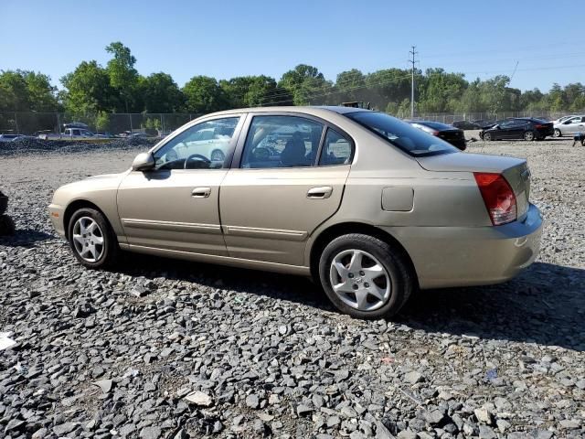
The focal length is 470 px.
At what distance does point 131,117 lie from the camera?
155 ft

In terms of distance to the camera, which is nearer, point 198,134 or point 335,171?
point 335,171

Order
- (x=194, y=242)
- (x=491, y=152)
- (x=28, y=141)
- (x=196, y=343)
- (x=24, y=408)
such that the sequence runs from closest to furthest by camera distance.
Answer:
1. (x=24, y=408)
2. (x=196, y=343)
3. (x=194, y=242)
4. (x=491, y=152)
5. (x=28, y=141)

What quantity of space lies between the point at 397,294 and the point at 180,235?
208 cm

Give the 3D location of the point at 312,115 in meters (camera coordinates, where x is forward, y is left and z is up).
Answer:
(3.95, -0.16, 0.86)

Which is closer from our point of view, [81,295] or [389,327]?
[389,327]

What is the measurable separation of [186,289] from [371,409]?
2448 millimetres

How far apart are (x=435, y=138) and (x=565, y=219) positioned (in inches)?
150

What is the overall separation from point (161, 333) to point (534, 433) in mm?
2546

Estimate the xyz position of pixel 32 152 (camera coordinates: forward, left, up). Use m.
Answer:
(27.08, 14.84, 3.83)

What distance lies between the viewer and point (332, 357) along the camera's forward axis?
319 centimetres

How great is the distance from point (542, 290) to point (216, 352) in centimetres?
294

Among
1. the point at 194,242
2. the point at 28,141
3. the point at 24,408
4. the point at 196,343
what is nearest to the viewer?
the point at 24,408

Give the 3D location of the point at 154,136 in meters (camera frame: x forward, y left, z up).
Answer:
(45.69, 13.25, 7.97)

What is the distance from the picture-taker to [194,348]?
3.36m

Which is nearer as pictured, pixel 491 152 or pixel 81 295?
pixel 81 295

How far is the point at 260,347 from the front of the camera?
10.9ft

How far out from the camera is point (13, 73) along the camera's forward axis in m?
76.9

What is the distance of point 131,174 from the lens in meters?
4.76

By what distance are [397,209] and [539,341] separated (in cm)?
136

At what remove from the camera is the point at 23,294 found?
178 inches

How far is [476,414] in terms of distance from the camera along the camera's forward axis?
2543 millimetres

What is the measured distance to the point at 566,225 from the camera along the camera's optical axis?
661 centimetres
